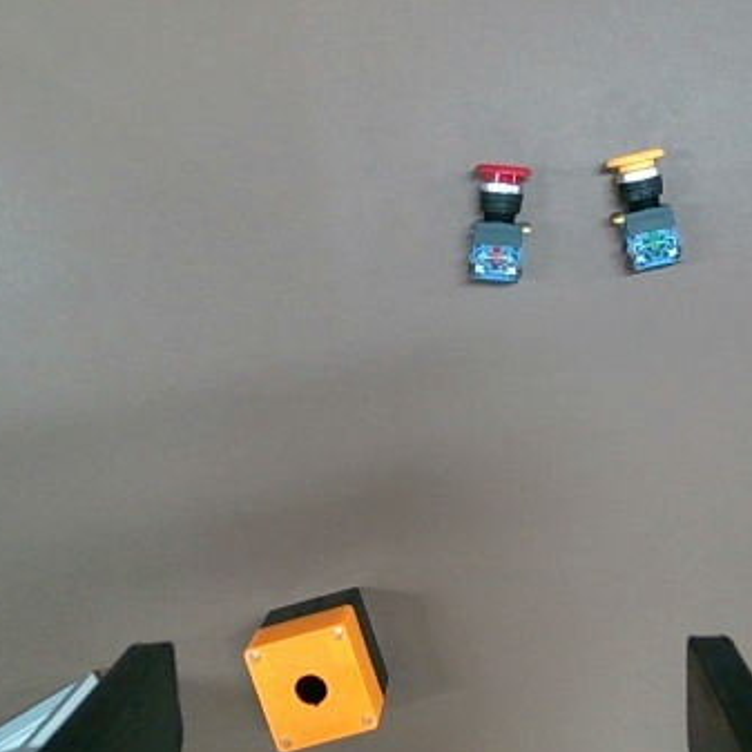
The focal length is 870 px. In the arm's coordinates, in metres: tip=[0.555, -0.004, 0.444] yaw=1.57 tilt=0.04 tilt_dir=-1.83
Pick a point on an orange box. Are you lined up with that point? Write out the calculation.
Orange box: pixel (313, 654)
Spot straight below the gripper: (493, 358)
Error right in the picture ≈ -0.121 m
Error up in the picture ≈ -0.189 m
Picture right, in the arm's axes = (cos(yaw), sin(yaw)) = (cos(1.57), sin(1.57)) = (0.001, 1.000)
Picture up, in the arm's axes = (-sin(yaw), cos(yaw)) = (-1.000, 0.001)
Move = error right × picture right + error up × picture up = -0.121 × (0.001, 1.000) + (-0.189) × (-1.000, 0.001) = (0.189, -0.121) m
New position = tip + move = (0.555, -0.004) + (0.189, -0.121) = (0.744, -0.125) m
Distance to move = √(0.189² + (-0.121)²) = 0.224 m
Lined up (within 0.02 m)? 0.224 ≥ 0.02, so no
